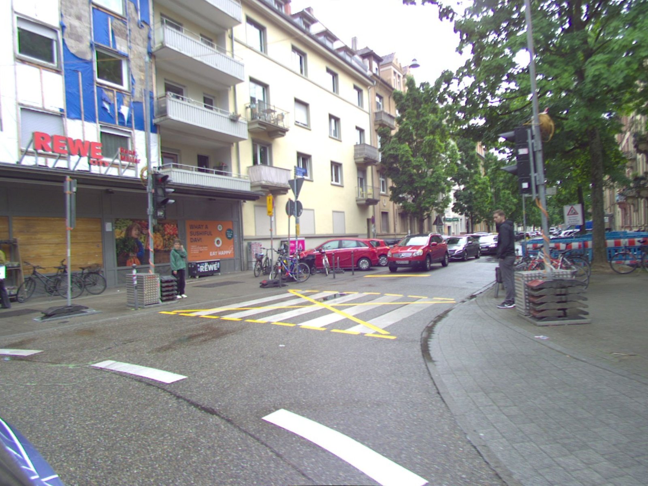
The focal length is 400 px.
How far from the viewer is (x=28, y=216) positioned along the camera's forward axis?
500 inches

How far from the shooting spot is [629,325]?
5.84m

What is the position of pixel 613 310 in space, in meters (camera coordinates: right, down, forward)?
(5.11, 1.15, 6.95)

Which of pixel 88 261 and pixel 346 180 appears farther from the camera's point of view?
pixel 346 180

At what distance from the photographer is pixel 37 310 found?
33.7 ft

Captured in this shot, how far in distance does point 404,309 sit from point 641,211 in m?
42.1

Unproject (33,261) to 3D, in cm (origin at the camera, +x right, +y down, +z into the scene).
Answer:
(-894, 57, 1277)

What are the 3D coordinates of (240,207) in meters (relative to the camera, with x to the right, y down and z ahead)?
(-4.21, -1.71, 20.53)

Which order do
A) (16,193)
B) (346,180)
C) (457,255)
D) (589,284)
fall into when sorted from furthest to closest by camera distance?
(346,180) > (457,255) > (16,193) > (589,284)

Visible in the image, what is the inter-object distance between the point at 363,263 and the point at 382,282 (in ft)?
17.6

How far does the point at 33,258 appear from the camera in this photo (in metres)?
12.8

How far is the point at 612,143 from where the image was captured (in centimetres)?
1400

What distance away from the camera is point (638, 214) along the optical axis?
129ft

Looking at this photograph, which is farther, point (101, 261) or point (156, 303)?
point (101, 261)

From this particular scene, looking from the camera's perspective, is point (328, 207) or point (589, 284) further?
point (328, 207)

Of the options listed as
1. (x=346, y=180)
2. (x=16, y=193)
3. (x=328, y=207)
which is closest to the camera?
(x=16, y=193)

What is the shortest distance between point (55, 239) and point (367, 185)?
2360 cm

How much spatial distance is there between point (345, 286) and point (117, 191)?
352 inches

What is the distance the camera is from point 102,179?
1272cm

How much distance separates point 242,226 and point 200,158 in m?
3.88

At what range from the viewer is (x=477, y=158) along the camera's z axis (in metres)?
42.5

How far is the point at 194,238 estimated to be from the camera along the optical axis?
17.9 m

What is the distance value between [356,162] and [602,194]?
19.5m
